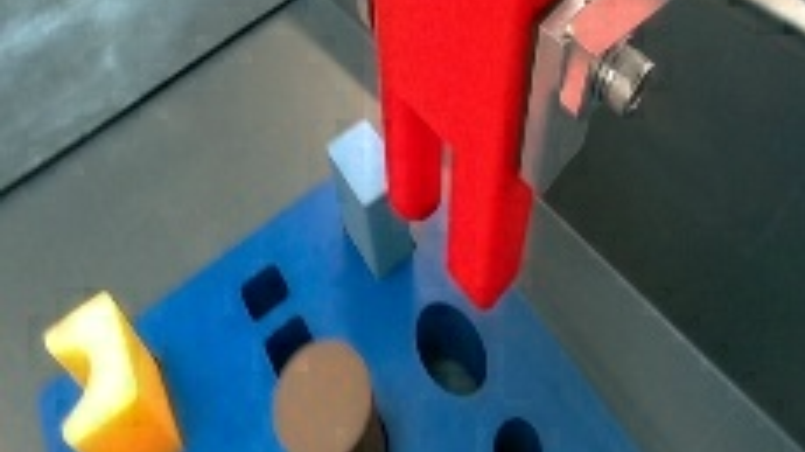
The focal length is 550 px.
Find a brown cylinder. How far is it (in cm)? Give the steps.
Position in the image: (327, 422)
Edge pixels: (282, 441), (377, 416)
Size in pixels = √((377 - 282)² + (441 - 416)²) = 98 px
Real size ≈ 3.8 cm
Depth = focal length · real size / size in pixels = 550 · 3.8 / 98 = 21.3 cm
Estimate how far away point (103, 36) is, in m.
0.45
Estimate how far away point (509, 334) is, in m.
0.29
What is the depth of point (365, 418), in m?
0.22
